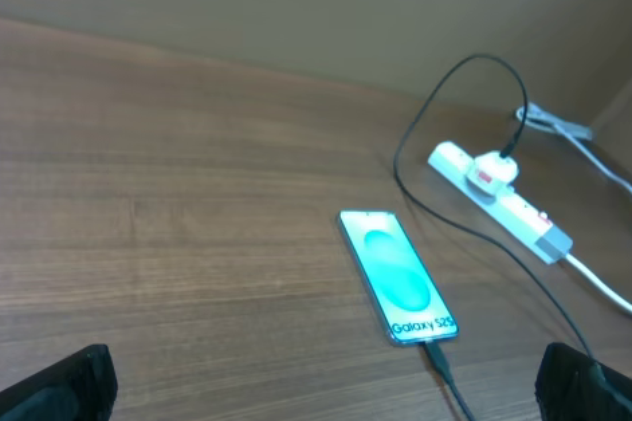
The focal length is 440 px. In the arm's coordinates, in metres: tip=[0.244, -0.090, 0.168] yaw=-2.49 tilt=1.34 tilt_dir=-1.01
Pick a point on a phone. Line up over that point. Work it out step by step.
Phone: pixel (407, 299)
Spot straight below the gripper: below the image
Gap right in the image ≈ 0.141 m
Gap up in the image ≈ 0.191 m
Image right, in the arm's axes = (cos(yaw), sin(yaw)) = (cos(-2.49), sin(-2.49)) = (-0.795, -0.606)
Image up, in the arm's axes = (-sin(yaw), cos(yaw)) = (0.606, -0.795)
Move = gap right · image right + gap up · image up = 0.141 · (-0.795, -0.606) + 0.191 · (0.606, -0.795) = (0.004, -0.237) m
Target = tip + move = (0.244, -0.090) + (0.004, -0.237) = (0.248, -0.327) m
Distance to move = √(0.004² + (-0.237)²) = 0.237 m
Lined up before moving (within 0.02 m)? 0.237 ≥ 0.02, so no
